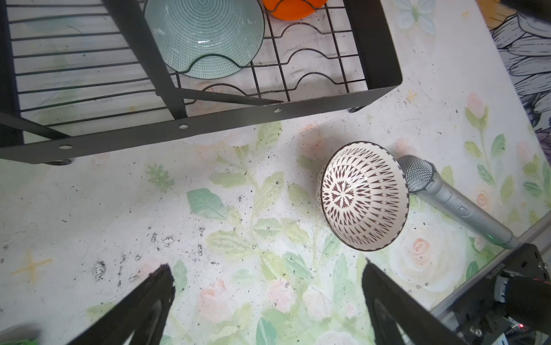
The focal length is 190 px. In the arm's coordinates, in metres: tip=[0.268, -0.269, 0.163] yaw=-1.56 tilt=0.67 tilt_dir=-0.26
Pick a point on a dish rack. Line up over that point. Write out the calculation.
Dish rack: pixel (104, 101)
Spot straight below the gripper: (242, 232)
Offset right in the image ≈ -0.159 m
Offset up in the image ≈ 0.143 m
Image right, in the arm's axes = (cos(yaw), sin(yaw)) = (cos(-1.56), sin(-1.56)) = (0.011, -1.000)
Image up, in the arm's axes = (-sin(yaw), cos(yaw)) = (1.000, 0.011)
Move = offset right · image right + offset up · image up = -0.159 · (0.011, -1.000) + 0.143 · (1.000, 0.011) = (0.141, 0.161) m
Target = tip + move = (0.268, -0.269) + (0.141, 0.161) = (0.409, -0.108) m
Length of the move = √(0.141² + 0.161²) = 0.214 m
Lined up before moving (within 0.02 m)? 0.214 ≥ 0.02, so no
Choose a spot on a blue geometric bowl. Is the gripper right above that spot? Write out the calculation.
Blue geometric bowl: pixel (205, 32)
Spot straight below the gripper: (242, 232)
Offset right in the image ≈ -0.049 m
Offset up in the image ≈ 0.216 m
Image right, in the arm's axes = (cos(yaw), sin(yaw)) = (cos(-1.56), sin(-1.56)) = (0.011, -1.000)
Image up, in the arm's axes = (-sin(yaw), cos(yaw)) = (1.000, 0.011)
Move = offset right · image right + offset up · image up = -0.049 · (0.011, -1.000) + 0.216 · (1.000, 0.011) = (0.215, 0.051) m
Target = tip + move = (0.268, -0.269) + (0.215, 0.051) = (0.483, -0.218) m
Length of the move = √(0.215² + 0.051²) = 0.221 m
Lined up (within 0.02 m)? 0.221 ≥ 0.02, so no
